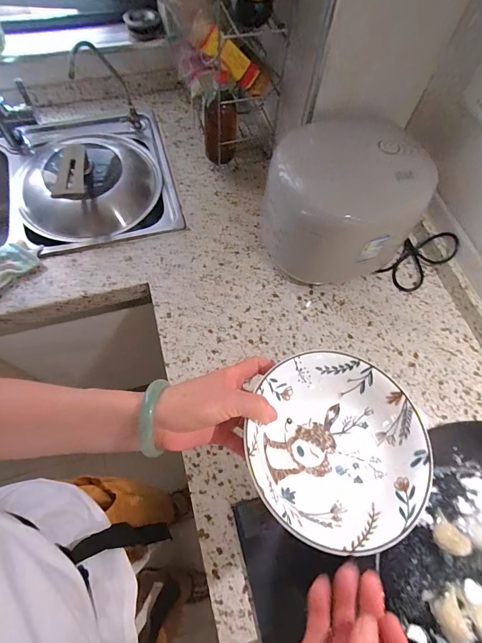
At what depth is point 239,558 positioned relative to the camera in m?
0.49

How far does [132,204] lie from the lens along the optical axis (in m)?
0.78

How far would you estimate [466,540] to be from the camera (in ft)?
1.40

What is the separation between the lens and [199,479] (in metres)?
0.53

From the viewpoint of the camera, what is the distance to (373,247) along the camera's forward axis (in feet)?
1.93

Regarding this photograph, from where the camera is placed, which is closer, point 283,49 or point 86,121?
point 283,49

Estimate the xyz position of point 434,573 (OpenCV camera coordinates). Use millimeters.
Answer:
(234, 305, 414)

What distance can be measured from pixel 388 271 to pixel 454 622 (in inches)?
21.83

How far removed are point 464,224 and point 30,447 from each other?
753 millimetres

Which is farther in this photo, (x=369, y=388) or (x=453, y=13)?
(x=453, y=13)

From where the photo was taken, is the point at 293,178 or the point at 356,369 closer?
the point at 356,369

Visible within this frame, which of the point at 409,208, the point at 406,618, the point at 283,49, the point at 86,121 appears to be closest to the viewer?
the point at 406,618

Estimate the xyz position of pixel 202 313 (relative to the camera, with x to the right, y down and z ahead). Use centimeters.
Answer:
(-7.4, -1.5, 65.1)

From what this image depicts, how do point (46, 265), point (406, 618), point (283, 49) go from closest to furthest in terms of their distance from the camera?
point (406, 618) < point (283, 49) < point (46, 265)

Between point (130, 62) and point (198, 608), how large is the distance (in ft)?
5.02

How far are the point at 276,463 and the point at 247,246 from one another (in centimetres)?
48.6

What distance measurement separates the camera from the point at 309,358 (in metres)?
0.36

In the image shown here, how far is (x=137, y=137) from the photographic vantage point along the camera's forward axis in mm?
853

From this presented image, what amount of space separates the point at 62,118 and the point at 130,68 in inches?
8.29

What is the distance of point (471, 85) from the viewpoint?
55.2cm

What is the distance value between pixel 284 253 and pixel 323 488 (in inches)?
16.00

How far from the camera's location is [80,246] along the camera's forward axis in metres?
0.70

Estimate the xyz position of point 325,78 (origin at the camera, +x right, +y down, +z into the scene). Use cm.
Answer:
(14.4, -41.6, 58.4)
